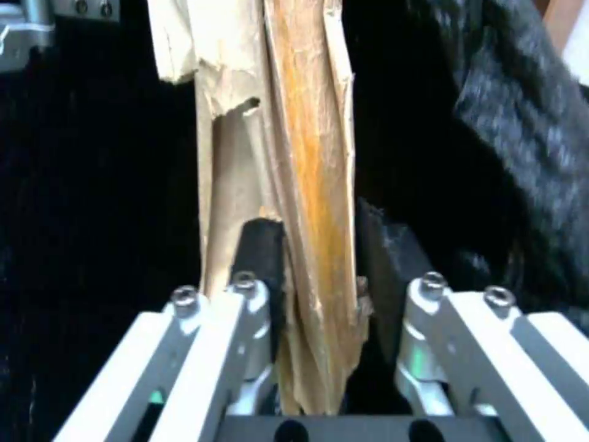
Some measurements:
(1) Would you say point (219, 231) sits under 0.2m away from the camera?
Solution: Yes.
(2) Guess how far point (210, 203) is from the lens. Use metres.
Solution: 0.120
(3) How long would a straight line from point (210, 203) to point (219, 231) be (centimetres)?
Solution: 0.9
